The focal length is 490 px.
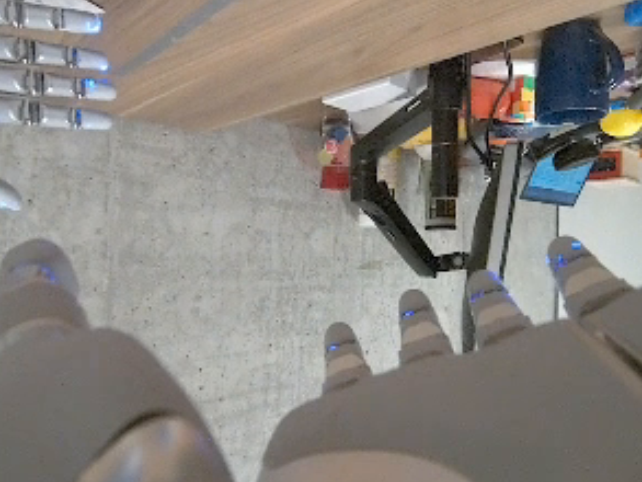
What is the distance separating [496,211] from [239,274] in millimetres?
589

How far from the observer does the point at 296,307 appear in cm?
119.3

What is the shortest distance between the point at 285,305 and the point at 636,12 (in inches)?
33.93

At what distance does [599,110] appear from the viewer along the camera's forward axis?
1.889 ft

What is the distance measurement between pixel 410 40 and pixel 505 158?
26.5cm

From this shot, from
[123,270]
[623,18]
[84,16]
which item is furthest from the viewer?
[123,270]

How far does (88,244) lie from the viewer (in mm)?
865

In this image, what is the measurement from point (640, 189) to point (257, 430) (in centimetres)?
168.9

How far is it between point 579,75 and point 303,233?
74.8cm

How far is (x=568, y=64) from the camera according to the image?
576 mm

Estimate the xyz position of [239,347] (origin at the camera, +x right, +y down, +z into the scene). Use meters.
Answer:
(-0.179, 0.216, 1.080)

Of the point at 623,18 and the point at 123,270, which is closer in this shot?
the point at 623,18

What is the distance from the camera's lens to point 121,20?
1.639 feet

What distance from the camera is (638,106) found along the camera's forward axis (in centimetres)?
71.9

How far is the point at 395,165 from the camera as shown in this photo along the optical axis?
4.332 feet

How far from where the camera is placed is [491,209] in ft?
2.336

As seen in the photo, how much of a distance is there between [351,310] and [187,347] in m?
0.492

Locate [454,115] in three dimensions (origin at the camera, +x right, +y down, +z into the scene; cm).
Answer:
(17.7, -15.3, 64.0)

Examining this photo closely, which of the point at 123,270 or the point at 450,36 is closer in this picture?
the point at 450,36

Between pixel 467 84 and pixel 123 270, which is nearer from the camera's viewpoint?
pixel 467 84

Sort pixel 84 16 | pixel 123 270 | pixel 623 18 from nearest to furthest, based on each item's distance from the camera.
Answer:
1. pixel 84 16
2. pixel 623 18
3. pixel 123 270

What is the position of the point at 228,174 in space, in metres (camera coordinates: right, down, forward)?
(-0.203, -0.136, 1.070)

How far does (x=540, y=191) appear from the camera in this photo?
61.79 inches
